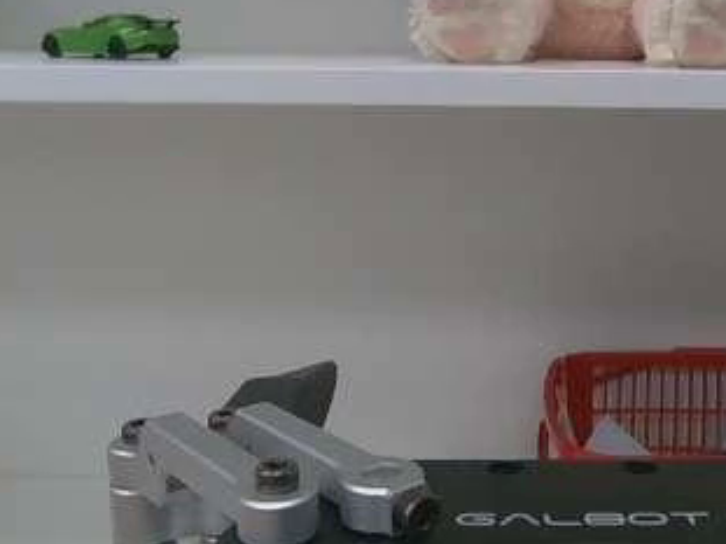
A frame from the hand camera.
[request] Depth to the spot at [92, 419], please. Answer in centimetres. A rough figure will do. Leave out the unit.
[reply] 79
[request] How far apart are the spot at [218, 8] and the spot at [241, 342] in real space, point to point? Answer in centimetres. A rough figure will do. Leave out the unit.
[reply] 26
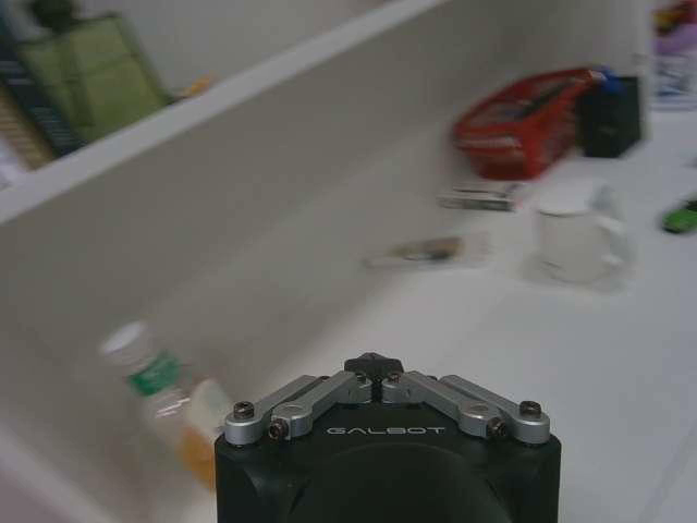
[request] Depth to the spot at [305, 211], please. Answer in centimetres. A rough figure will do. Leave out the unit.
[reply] 64
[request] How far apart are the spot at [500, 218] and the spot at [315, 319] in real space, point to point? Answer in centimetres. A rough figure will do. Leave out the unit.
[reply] 33
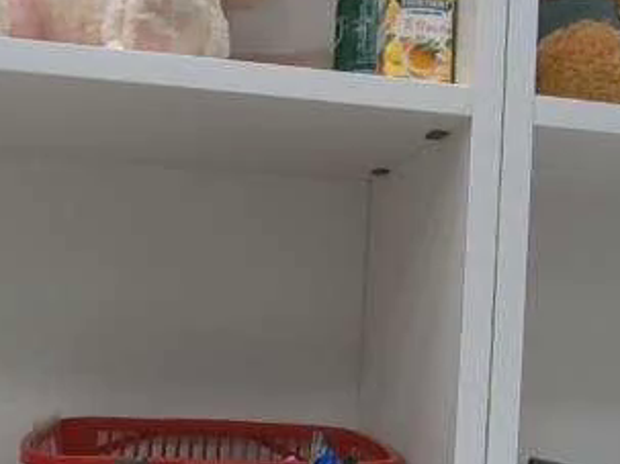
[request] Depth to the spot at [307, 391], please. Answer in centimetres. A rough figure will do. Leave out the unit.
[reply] 67
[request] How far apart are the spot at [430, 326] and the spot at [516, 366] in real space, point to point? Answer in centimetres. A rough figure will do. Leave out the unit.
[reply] 7
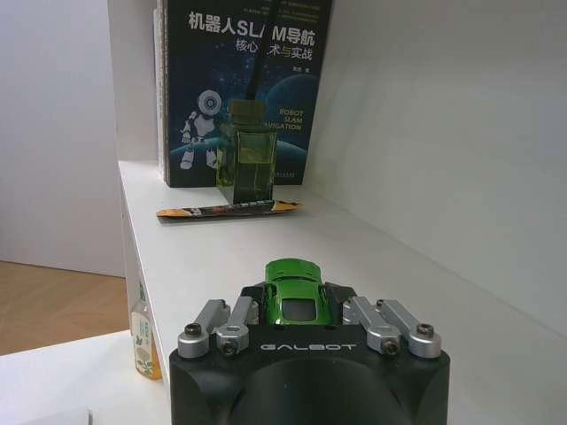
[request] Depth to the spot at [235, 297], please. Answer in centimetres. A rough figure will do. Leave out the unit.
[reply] 23
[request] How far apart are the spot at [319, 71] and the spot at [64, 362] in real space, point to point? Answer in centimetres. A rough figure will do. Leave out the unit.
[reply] 63
